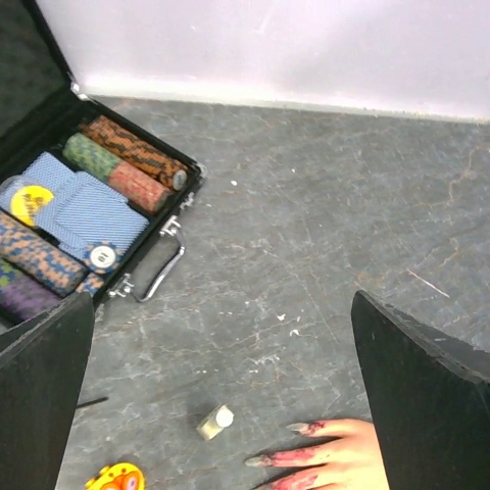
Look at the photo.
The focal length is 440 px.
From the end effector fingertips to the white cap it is 0.310 metres.
